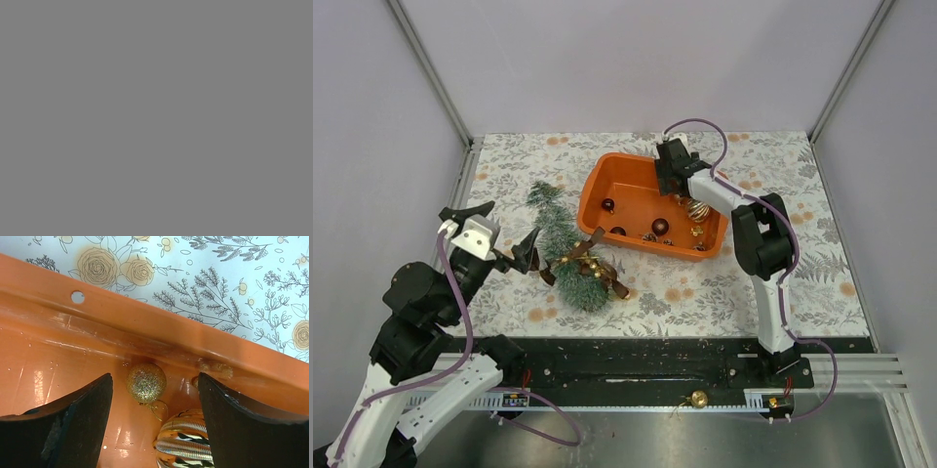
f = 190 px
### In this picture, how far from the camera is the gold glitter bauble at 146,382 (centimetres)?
16 centimetres

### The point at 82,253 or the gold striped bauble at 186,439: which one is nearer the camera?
the gold striped bauble at 186,439

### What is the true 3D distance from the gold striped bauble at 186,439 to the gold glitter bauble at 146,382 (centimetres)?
6 centimetres

